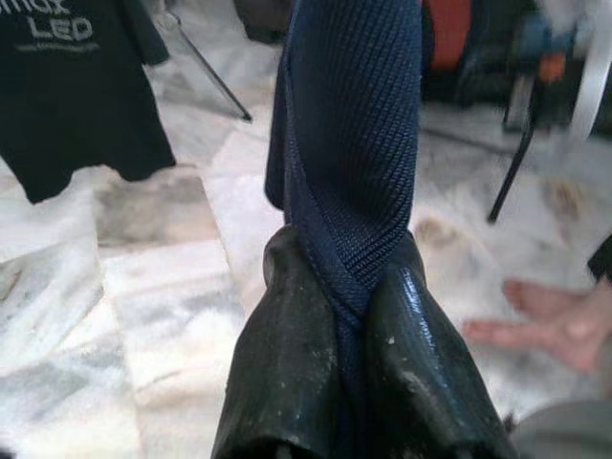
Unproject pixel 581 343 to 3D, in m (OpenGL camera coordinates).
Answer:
(0.482, -0.196, -0.666)

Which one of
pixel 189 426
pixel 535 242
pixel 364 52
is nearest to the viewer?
pixel 364 52

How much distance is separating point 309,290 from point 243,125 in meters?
1.236

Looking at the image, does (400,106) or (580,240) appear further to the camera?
(580,240)

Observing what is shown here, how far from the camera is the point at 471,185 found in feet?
3.586

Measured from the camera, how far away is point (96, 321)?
0.864m

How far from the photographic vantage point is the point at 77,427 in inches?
29.19

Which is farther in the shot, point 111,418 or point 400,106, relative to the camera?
point 111,418

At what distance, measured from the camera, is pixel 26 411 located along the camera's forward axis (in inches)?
29.93

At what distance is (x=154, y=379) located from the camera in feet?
2.604

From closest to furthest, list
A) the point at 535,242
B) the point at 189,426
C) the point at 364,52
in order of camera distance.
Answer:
the point at 364,52, the point at 189,426, the point at 535,242

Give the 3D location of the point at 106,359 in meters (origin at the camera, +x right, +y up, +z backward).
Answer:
(-0.428, -0.273, -0.817)

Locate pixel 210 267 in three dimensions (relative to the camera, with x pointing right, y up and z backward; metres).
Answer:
(-0.233, -0.087, -0.939)

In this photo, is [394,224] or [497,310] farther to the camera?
[497,310]

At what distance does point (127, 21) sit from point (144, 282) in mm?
557

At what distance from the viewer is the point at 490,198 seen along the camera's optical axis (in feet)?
3.501

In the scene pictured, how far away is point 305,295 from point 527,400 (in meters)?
0.922

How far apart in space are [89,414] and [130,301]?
0.794 feet

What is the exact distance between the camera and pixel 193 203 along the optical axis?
3.445 feet

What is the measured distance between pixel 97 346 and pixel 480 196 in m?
1.036

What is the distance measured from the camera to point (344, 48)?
6.3cm

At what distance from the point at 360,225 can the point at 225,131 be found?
48.07 inches

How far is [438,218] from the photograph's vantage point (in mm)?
1025
